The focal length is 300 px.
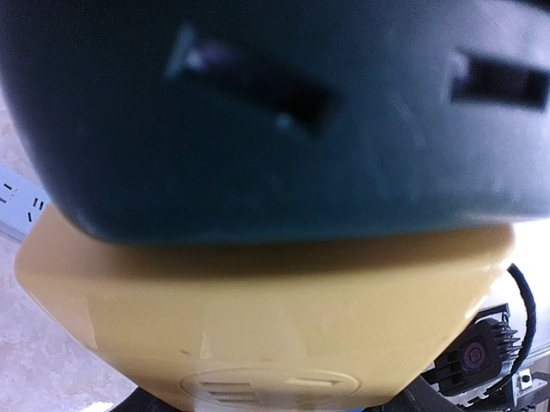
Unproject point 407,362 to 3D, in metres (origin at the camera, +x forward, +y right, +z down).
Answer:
(0.047, 0.024, 0.029)

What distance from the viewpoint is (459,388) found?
0.127 metres

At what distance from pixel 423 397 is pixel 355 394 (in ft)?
0.058

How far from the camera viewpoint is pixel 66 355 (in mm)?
201

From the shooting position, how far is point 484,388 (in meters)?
0.125

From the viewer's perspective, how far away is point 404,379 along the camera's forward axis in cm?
5.5

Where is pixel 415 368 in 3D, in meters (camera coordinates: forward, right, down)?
(0.050, 0.028, 0.032)

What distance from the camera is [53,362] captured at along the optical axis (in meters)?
0.187

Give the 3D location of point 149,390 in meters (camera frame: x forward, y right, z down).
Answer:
(0.059, -0.030, 0.044)

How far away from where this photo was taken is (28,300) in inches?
7.37

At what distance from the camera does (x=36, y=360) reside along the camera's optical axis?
0.173m

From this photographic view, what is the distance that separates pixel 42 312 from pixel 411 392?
27.4 centimetres

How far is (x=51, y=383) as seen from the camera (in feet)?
0.581

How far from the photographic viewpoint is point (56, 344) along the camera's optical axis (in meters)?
0.197

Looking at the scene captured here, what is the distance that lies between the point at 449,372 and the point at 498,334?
0.121 feet

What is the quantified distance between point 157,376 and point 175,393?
1.1 cm
